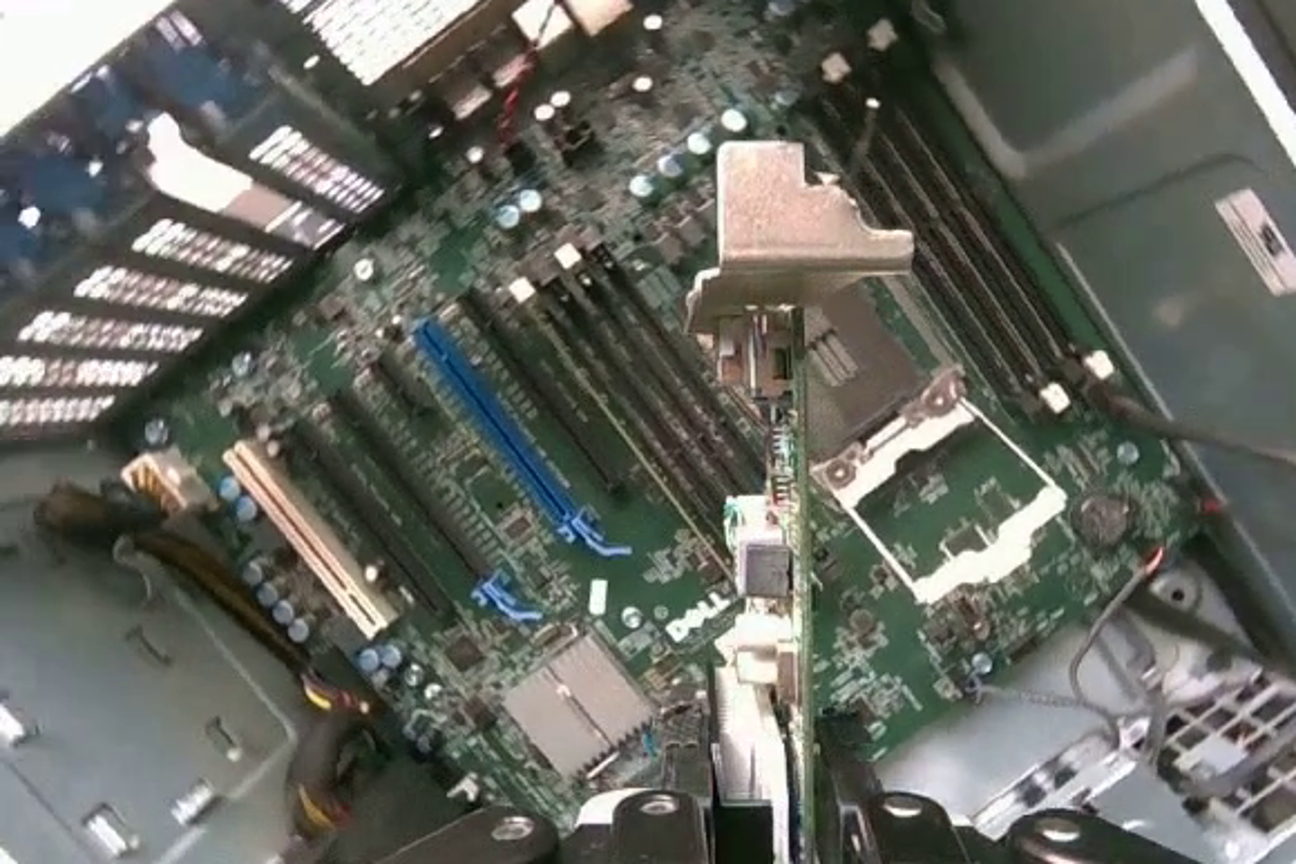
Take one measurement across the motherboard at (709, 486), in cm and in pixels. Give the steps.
True size ≈ 29.4 cm
Edges: (440, 128), (902, 742)
Size in pixels = sqrt((902 - 440)^2 + (742 - 128)^2) = 768 px
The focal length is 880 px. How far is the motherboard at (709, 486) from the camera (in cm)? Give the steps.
Distance = focal length * true size / size in pixels = 880 * 29.4 / 768 = 33.7 cm
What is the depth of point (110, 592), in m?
0.28
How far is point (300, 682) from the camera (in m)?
0.34
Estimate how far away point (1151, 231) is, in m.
0.27
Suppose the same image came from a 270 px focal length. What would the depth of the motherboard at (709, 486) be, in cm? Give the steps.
Distance = focal length * true size / size in pixels = 270 * 29.4 / 768 = 10.3 cm
